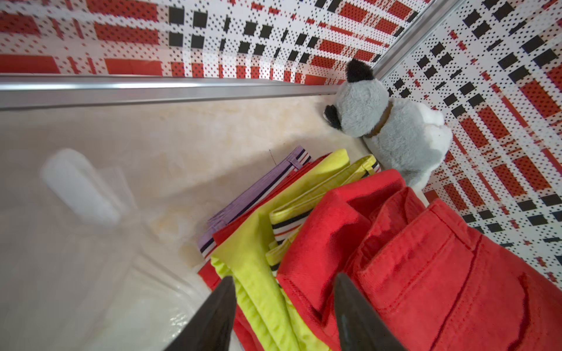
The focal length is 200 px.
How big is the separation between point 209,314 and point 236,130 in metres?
0.27

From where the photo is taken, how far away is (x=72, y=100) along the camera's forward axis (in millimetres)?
236

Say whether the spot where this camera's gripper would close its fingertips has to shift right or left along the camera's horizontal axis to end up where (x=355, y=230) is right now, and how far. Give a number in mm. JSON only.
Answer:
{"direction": "right", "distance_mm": 69}

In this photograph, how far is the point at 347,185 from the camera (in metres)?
0.22

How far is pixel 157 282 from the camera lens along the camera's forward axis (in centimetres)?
19.4

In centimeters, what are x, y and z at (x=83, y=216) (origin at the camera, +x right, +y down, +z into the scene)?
(-19.3, 3.9, 18.9)

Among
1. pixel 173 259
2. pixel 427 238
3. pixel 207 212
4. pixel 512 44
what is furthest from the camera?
pixel 512 44

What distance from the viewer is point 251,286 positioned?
0.15 m

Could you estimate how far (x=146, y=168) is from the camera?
23.1 centimetres

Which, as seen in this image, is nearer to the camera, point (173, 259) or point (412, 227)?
point (412, 227)

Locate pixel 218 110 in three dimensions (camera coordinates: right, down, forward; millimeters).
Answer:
(-102, -93, 310)

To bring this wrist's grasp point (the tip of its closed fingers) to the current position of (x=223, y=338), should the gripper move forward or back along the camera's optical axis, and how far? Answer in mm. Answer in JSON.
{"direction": "back", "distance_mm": 18}

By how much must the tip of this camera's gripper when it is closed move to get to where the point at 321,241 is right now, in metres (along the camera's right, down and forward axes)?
(0.032, 0.003, 0.068)

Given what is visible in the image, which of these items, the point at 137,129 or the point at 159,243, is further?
the point at 137,129

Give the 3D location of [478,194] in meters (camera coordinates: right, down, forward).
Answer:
(0.460, 0.047, 0.461)

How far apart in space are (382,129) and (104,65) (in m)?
0.46

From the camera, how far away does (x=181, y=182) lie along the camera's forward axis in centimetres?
24.2

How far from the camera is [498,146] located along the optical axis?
41.6 cm

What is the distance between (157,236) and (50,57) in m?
0.25

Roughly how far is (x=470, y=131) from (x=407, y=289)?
0.47 metres

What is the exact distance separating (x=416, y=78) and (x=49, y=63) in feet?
2.26

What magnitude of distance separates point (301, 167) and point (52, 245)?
282mm

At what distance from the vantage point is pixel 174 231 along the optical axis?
0.714 feet

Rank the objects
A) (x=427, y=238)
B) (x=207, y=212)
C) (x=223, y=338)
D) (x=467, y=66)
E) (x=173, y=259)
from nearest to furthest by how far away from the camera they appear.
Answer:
(x=223, y=338) → (x=427, y=238) → (x=173, y=259) → (x=207, y=212) → (x=467, y=66)

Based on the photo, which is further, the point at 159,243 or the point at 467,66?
the point at 467,66

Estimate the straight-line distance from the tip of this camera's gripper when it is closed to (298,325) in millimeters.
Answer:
87

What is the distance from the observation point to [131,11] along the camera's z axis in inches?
9.32
